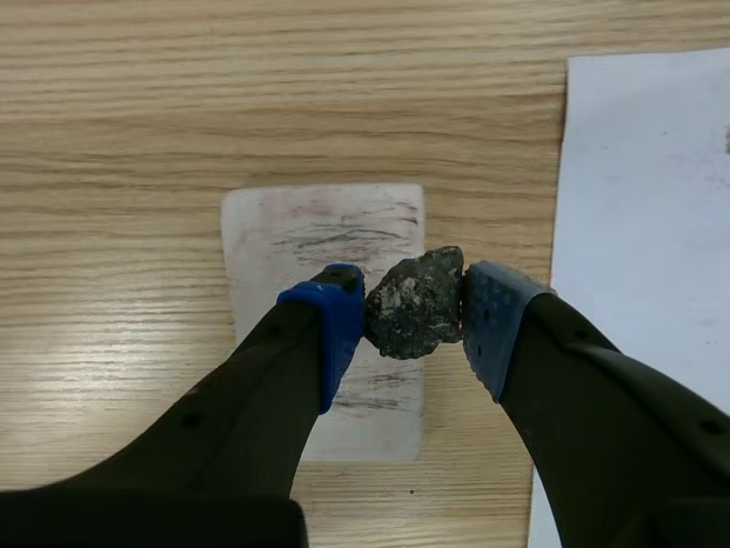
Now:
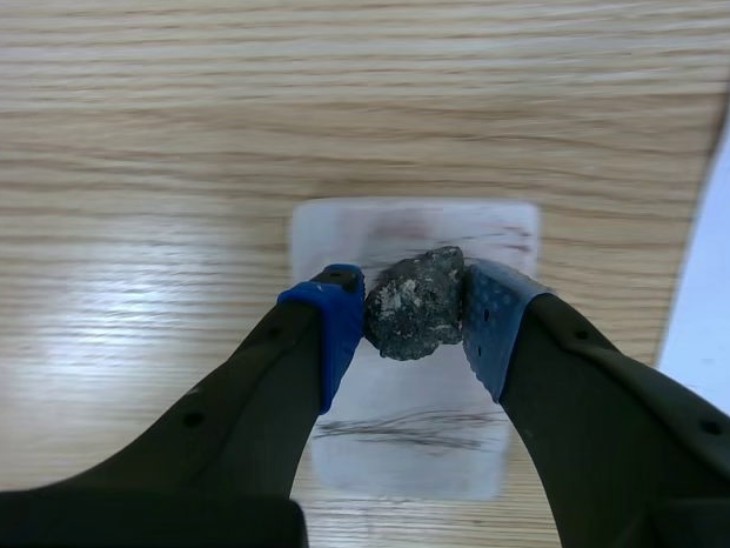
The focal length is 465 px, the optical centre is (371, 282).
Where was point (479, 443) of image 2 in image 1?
[396, 403]
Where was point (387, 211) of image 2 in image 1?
[299, 193]
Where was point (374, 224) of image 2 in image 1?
[289, 204]
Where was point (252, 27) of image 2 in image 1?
[186, 50]
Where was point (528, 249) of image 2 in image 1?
[416, 222]
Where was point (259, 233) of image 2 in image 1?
[198, 222]
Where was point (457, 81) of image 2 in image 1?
[352, 89]
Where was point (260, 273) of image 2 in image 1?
[201, 257]
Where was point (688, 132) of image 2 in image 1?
[539, 124]
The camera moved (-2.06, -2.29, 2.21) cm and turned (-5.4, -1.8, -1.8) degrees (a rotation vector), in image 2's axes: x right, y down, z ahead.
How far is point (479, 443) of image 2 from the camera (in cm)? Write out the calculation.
Same point in image 1: (396, 403)
Lens distortion: small
Corrected for the turn = (396, 403) rotated by (5.4, 1.8, 1.8) degrees = (407, 358)
Shift in y = 358 − 443 = -85 px
Pixels from centre = 358 − 282 = 76 px
Depth = (focal length × move down − pixels from centre × move ahead) ÷ shift = (465 × (-2.29) − 76 × 2.21) ÷ (-85) = (-1064.85 − 167.96) ÷ (-85) = -1232.81 ÷ (-85) = 14.5 cm
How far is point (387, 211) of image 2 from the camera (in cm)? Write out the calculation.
Same point in image 1: (299, 193)
Lens distortion: small
Corrected for the turn = (299, 193) rotated by (5.4, 1.8, 1.8) degrees = (316, 145)
Shift in x = 316 − 387 = -71 px
Pixels from centre = 316 − 371 = -55 px
Depth = (focal length × move right − pixels from centre × move ahead) ÷ shift = (465 × (-2.06) − (-55) × 2.21) ÷ (-71) = (-957.9 − (-121.55)) ÷ (-71) = -836.35 ÷ (-71) = 11.8 cm
